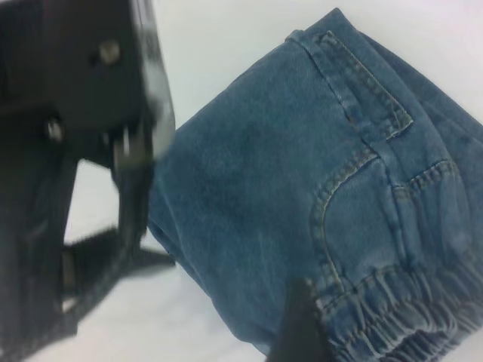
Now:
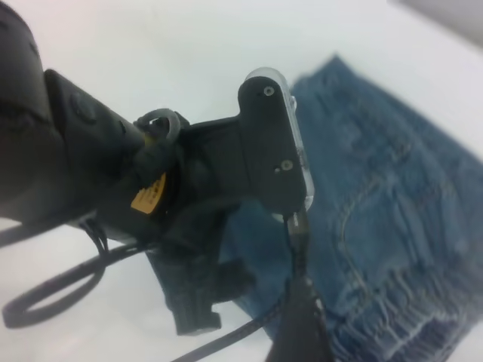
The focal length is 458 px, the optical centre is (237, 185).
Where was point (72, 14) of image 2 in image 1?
out of view
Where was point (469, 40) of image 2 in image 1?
out of view
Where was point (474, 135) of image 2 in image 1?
out of view
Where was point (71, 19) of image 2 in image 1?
out of view
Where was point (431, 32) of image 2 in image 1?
out of view
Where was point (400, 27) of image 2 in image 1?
out of view
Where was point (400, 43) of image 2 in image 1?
out of view
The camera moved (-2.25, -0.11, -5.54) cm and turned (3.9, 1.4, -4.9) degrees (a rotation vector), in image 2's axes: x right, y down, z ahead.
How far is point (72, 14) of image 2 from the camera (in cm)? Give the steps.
In image 1: out of view, so can't triangulate
Depth by eye ≈ 61.0 cm
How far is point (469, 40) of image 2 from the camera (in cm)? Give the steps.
In image 1: out of view, so can't triangulate
Depth by eye ≈ 48.7 cm
